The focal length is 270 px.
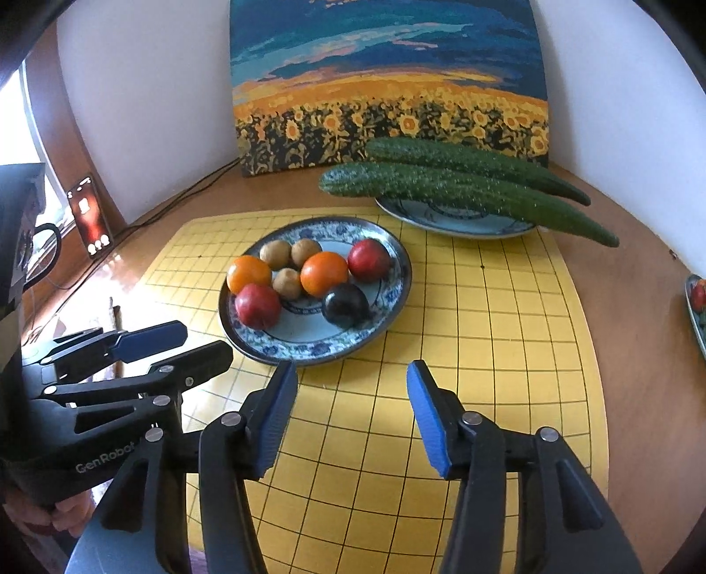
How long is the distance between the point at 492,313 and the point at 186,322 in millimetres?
250

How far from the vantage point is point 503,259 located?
0.678ft

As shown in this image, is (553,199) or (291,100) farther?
(291,100)

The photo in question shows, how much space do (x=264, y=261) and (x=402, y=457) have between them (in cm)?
17.0

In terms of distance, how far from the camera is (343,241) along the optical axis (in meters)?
0.237

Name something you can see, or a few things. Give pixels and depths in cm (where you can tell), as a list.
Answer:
- sunflower painting (388, 79): 28.8 cm
- dark plum (345, 304): 16.5 cm
- blue-patterned plate (388, 318): 16.7 cm
- phone (90, 217)

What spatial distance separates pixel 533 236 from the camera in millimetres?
221

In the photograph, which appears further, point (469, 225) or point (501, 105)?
point (501, 105)

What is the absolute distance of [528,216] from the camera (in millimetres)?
179

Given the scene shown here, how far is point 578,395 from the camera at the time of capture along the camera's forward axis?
12.3 centimetres

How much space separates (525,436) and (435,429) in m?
0.032

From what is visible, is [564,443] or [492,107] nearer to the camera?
[564,443]

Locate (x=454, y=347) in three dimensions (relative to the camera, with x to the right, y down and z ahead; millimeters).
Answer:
(64, 32, 164)

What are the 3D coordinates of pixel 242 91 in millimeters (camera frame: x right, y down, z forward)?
(-181, -333, 320)

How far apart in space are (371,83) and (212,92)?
30.5cm

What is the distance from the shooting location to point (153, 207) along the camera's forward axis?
0.433 m

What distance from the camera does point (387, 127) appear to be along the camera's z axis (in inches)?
12.96

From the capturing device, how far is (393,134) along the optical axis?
0.333 metres
